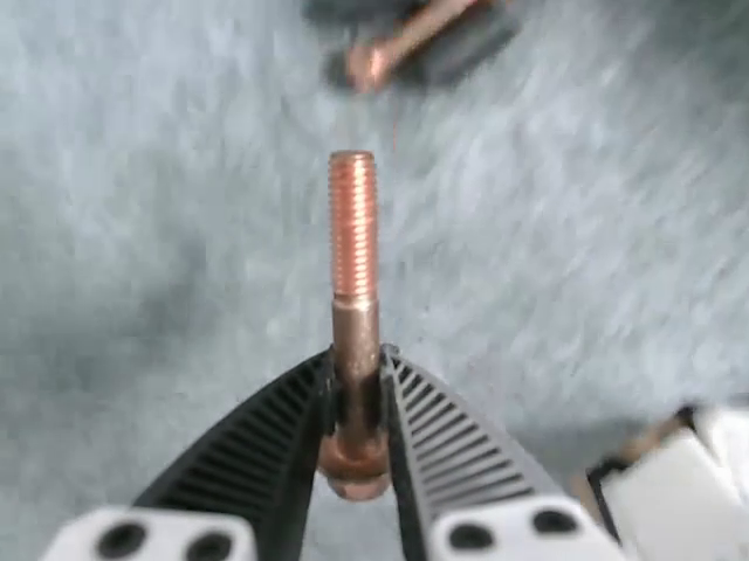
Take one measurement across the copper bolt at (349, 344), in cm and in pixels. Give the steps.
Actual span ≈ 8.3 cm
Endpoints: (343, 152), (354, 499)
Span in pixels = sqrt((354 - 343)^2 + (499 - 152)^2) = 347 px
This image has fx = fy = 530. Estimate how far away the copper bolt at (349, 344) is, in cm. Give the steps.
Distance from the camera = focal length * actual span / span in pixels = 530 * 8.3 / 347 = 12.7 cm
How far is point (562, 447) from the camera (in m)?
0.24
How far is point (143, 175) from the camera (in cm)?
21.0
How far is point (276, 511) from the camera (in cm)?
8.2
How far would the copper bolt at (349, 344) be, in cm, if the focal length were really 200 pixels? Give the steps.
Distance from the camera = focal length * actual span / span in pixels = 200 * 8.3 / 347 = 4.8 cm
